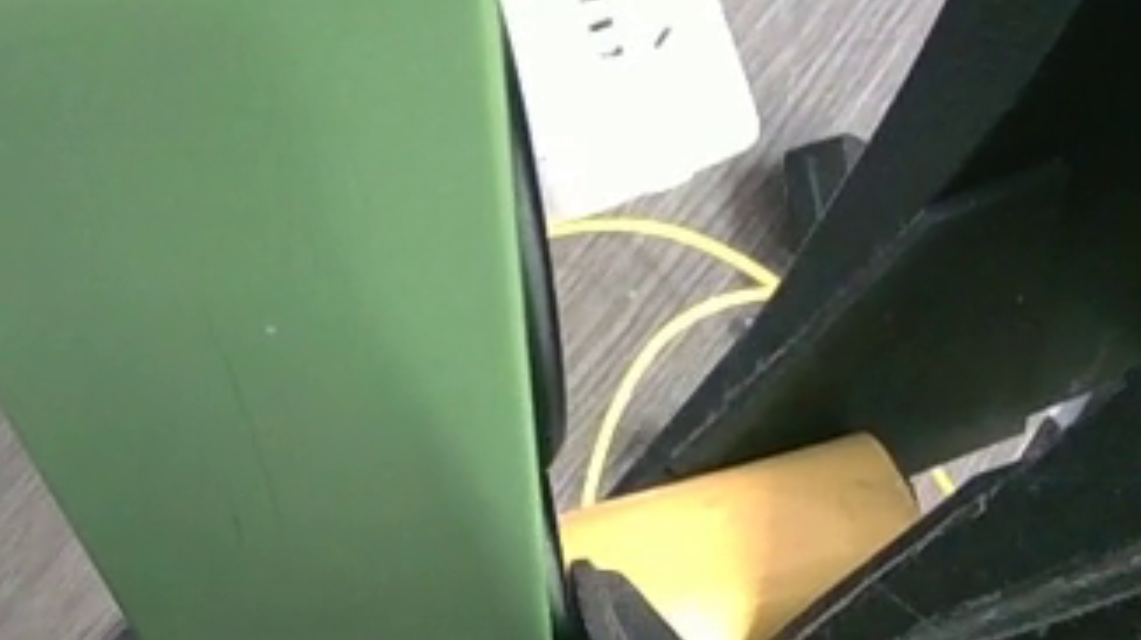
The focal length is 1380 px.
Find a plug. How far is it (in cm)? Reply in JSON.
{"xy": [617, 29], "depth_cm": 29.3}
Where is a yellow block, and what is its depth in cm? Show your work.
Location: (743, 547)
Edges: (724, 469), (769, 638)
Size in pixels = √((769 − 724)² + (638 − 469)²) = 175 px
True size ≈ 2.1 cm
Distance = focal length × true size ÷ size in pixels = 1380 × 2.1 ÷ 175 = 16.6 cm
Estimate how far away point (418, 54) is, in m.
0.07
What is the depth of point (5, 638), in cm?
29.3
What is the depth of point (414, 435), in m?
0.09
